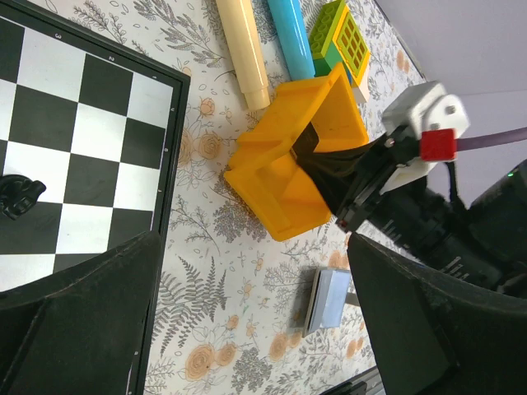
In the image, the sideways direction away from the blue cylinder seen at (297, 44) for the gripper is left.
The sideways direction that takes the gripper away from the cream cylinder seen at (236, 16) is right.
